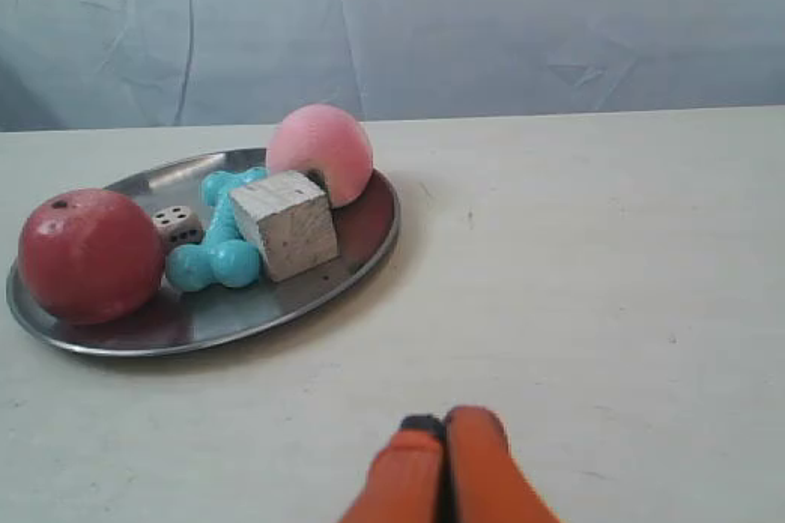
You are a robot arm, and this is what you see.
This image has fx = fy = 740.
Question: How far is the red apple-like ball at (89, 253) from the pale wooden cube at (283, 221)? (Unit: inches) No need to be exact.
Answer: about 4 in

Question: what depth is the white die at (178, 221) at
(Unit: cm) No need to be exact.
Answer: about 52 cm

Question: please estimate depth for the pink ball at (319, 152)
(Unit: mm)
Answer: about 525 mm

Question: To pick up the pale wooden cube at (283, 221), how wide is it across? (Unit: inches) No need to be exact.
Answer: about 2 in

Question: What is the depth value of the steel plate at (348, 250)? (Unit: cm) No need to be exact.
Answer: about 51 cm

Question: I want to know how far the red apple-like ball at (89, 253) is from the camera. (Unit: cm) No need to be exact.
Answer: about 43 cm

